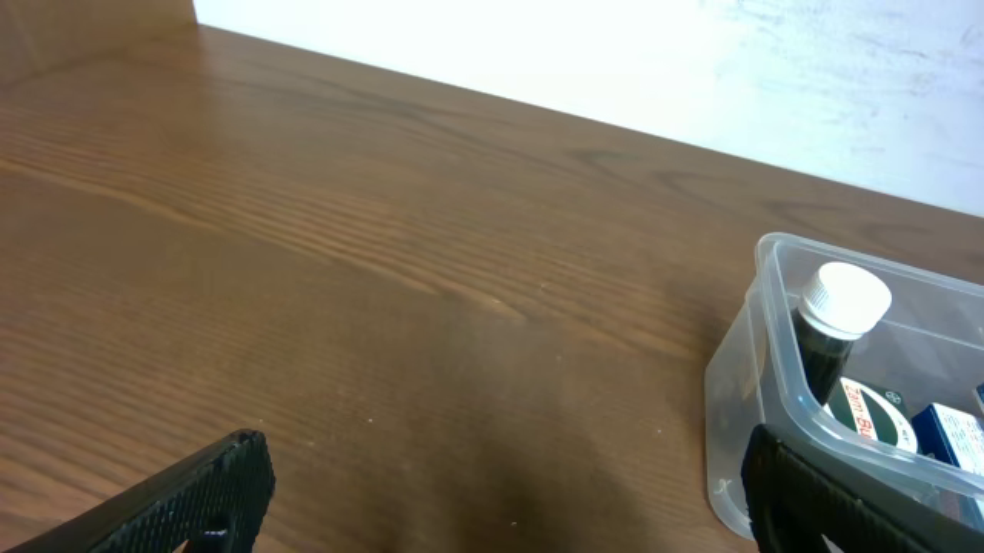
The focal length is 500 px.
(1) Does the end effector need a leftward or rightward shift to align with the bottle?
(a) left
(b) right
Solution: b
(2) How far must I push the gripper forward so the fingertips line up with the bottle?
(a) 0.208 m
(b) 0.111 m
Solution: b
